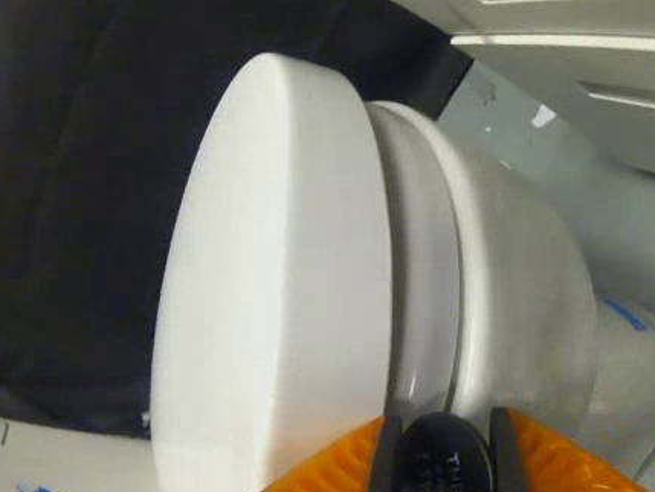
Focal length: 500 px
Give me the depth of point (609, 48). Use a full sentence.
Point (609, 48) lies at roughly 0.207 m from the camera.
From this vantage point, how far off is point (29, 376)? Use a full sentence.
Point (29, 376) has a depth from the camera of 0.943 m.
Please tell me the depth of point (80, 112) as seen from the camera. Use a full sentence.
Seen from the camera, point (80, 112) lies at a depth of 0.734 m.
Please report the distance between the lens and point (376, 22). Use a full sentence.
Point (376, 22) appears at a camera distance of 0.832 m.
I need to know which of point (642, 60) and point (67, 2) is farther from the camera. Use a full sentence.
Between point (67, 2) and point (642, 60), the one that lies farther from the camera is point (67, 2).
